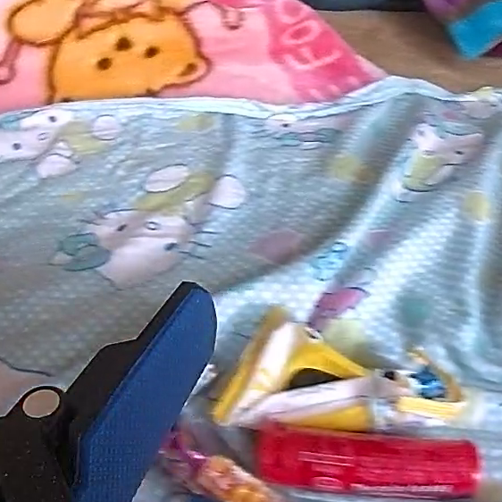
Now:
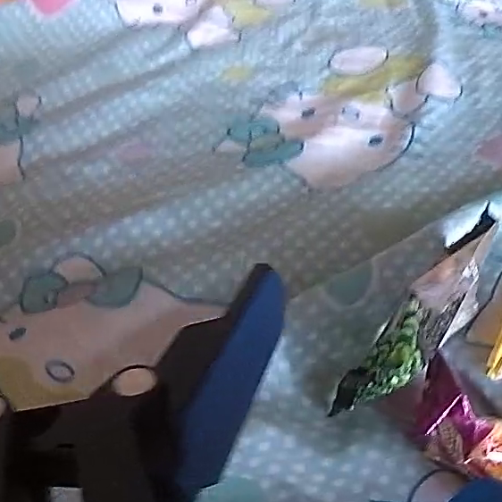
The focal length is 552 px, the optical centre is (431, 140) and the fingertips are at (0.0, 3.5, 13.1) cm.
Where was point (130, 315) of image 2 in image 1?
out of view
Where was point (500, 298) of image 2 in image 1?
[237, 365]
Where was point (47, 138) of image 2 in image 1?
out of view
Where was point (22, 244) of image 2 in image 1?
out of view
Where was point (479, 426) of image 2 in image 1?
[199, 460]
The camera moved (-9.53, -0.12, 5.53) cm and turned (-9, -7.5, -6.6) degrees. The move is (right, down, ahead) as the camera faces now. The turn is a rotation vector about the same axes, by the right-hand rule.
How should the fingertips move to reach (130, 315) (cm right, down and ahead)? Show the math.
In image 1: out of view, so can't triangulate
Depth ≈ 16.6 cm
Right of the camera ≈ -10.6 cm
Down from the camera ≈ 6.2 cm
Offset = (right, down, depth) − fingertips = (-10.6, 6.2, 16.6) − (0.0, 3.5, 13.1) = (-10.6, 2.7, 3.5) cm
If I closed now, would that point be between the fingertips? no
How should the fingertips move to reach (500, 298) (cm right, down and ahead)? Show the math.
In image 1: (237, 365)
Lens distortion: too large to triangulate
Depth ≈ 20.0 cm
Right of the camera ≈ 2.6 cm
Down from the camera ≈ 6.0 cm
Offset = (right, down, depth) − fingertips = (2.6, 6.0, 20.0) − (0.0, 3.5, 13.1) = (2.6, 2.5, 6.9) cm
If I closed now, would that point be between the fingertips? no
